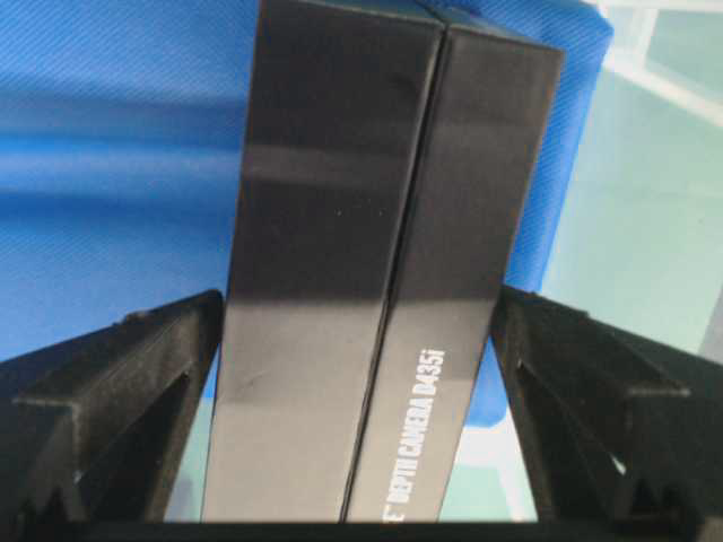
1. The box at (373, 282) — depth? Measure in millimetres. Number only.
146
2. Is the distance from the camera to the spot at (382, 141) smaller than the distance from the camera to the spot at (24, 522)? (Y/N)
N.
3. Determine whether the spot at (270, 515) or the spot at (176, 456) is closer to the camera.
spot at (176, 456)
